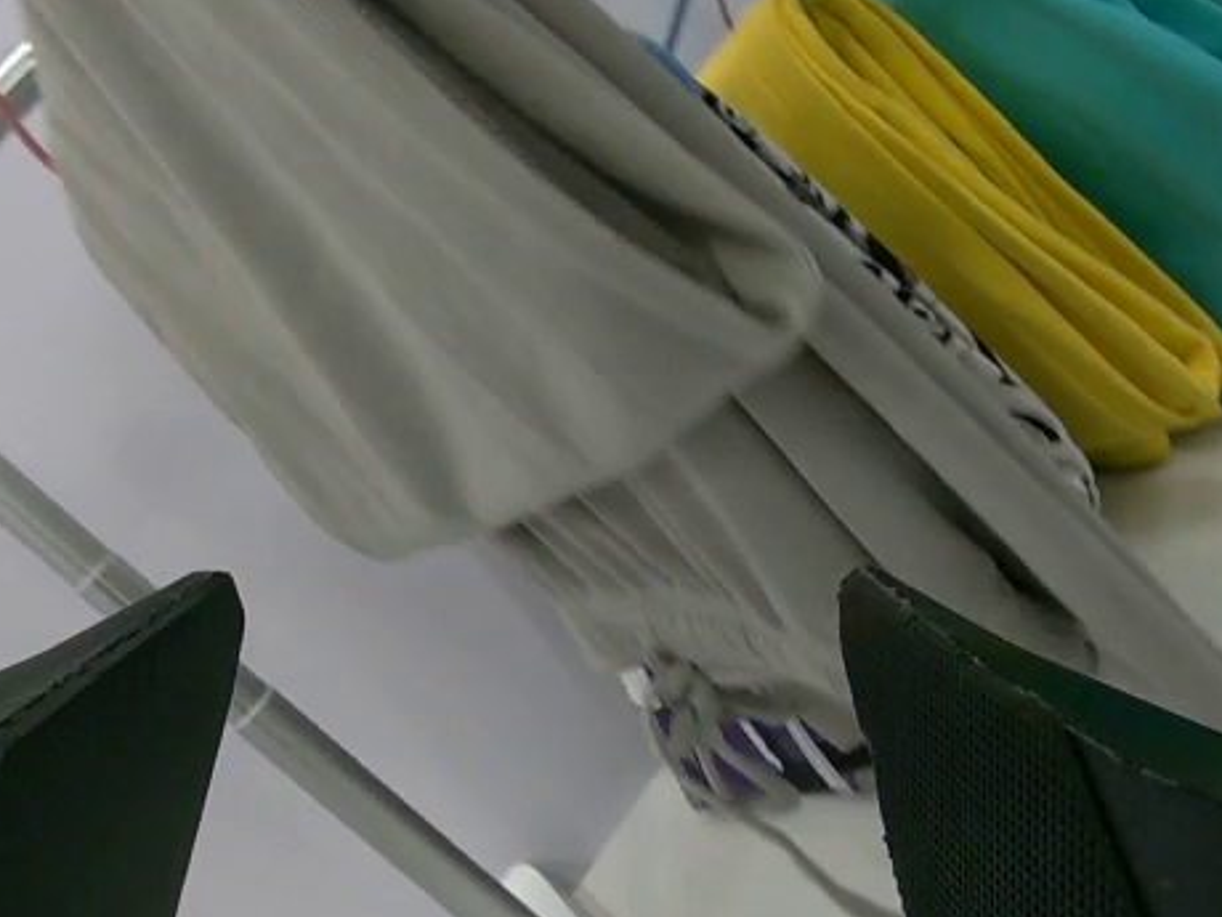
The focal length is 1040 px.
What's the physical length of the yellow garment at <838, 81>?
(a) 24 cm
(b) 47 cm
(a) 24 cm
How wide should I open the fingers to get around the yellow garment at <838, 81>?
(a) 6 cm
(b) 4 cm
(a) 6 cm
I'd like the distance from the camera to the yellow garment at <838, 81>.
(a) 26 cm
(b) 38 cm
(b) 38 cm
